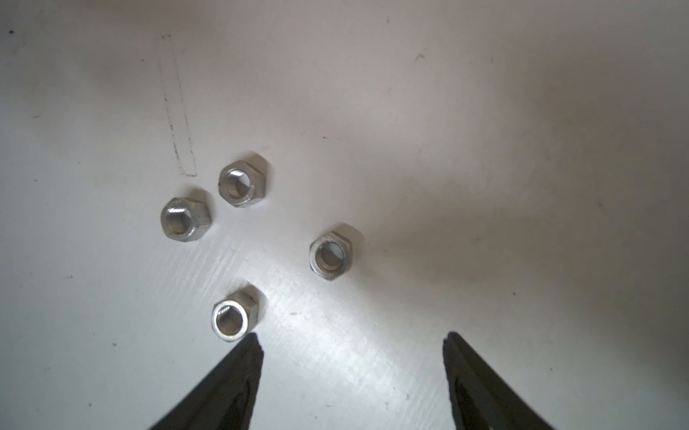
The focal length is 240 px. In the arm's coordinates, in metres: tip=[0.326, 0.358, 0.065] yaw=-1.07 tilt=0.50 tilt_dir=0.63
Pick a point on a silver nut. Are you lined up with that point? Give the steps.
Silver nut: pixel (242, 181)
Where the gripper would land: (356, 299)
Gap right in the image ≈ -0.072 m
Gap up in the image ≈ 0.069 m
Image right, in the arm's axes = (cos(yaw), sin(yaw)) = (cos(-1.07), sin(-1.07)) = (0.480, -0.877)
Image up, in the arm's axes = (-sin(yaw), cos(yaw)) = (0.877, 0.480)
Move = gap right × image right + gap up × image up = -0.072 × (0.480, -0.877) + 0.069 × (0.877, 0.480) = (0.026, 0.096) m
Goal = tip + move = (0.326, 0.358) + (0.026, 0.096) = (0.352, 0.454) m
Distance to move = √(0.026² + 0.096²) = 0.099 m
Lined up (within 0.02 m)? 0.099 ≥ 0.02, so no
